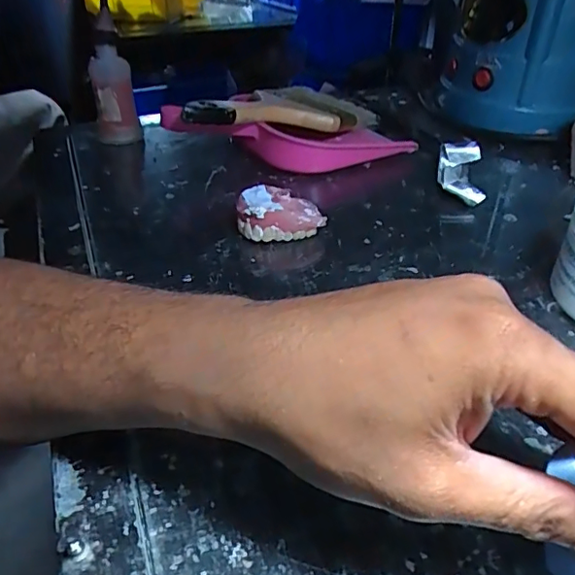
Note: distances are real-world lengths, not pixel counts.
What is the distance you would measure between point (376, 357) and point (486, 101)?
44.3cm

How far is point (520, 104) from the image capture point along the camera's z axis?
49.6cm

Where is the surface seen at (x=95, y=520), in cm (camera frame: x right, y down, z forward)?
(-7.7, 9.4, 21.8)

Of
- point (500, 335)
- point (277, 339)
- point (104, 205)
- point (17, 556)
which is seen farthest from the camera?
point (17, 556)

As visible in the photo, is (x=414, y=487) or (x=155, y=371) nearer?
(x=414, y=487)

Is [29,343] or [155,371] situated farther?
[29,343]

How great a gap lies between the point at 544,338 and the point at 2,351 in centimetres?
19.7

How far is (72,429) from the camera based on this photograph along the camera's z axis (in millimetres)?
224

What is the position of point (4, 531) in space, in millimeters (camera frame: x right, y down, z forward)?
(-518, 447, 991)

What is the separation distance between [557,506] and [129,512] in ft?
0.520

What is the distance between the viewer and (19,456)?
3.346ft

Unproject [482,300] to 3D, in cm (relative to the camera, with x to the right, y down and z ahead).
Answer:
(5.6, 0.4, 15.4)

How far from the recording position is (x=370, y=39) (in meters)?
0.920

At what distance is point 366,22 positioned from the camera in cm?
87.5

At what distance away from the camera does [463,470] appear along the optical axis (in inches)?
6.14

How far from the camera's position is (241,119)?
445 millimetres

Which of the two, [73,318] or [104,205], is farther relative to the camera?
[104,205]

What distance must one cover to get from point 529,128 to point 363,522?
1.392 feet

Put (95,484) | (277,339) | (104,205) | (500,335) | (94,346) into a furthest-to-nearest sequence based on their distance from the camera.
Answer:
(104,205) → (95,484) → (94,346) → (277,339) → (500,335)

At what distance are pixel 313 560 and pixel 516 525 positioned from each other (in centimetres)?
8.0

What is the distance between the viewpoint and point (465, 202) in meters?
0.414

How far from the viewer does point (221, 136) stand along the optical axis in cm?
45.0

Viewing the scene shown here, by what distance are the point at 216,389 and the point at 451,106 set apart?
1.575 feet
